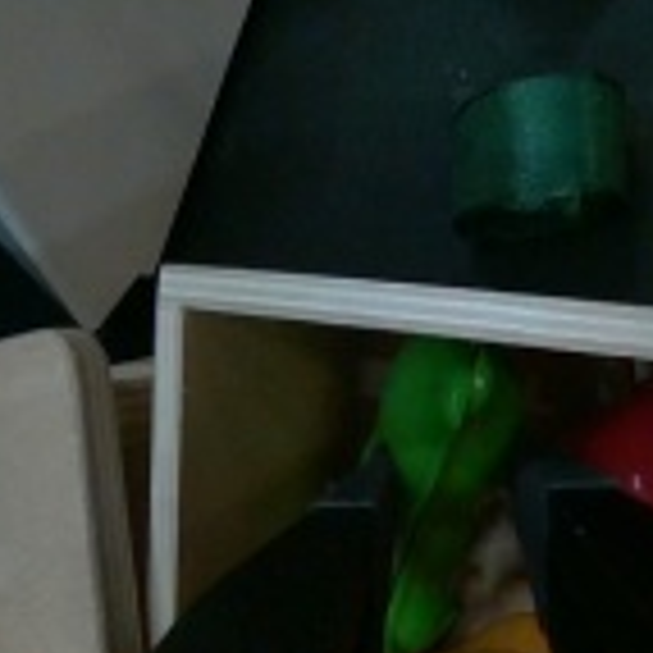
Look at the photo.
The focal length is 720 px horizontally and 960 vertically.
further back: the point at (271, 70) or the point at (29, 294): point at (29, 294)
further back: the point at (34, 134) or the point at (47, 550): point at (34, 134)
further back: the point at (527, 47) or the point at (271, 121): point at (271, 121)
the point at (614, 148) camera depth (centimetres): 15.7
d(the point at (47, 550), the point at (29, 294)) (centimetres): 15.8
